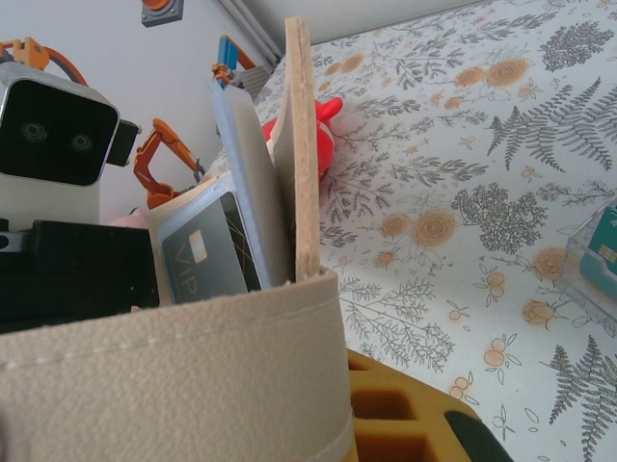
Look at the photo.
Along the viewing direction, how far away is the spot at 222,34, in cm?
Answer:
77.3 cm
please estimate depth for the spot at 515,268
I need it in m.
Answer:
0.293 m
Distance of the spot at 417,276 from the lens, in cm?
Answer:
34.0 cm
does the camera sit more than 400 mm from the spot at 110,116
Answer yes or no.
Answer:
No
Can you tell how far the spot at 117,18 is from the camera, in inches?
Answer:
25.3 in
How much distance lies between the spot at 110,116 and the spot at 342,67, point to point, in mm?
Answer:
507 mm
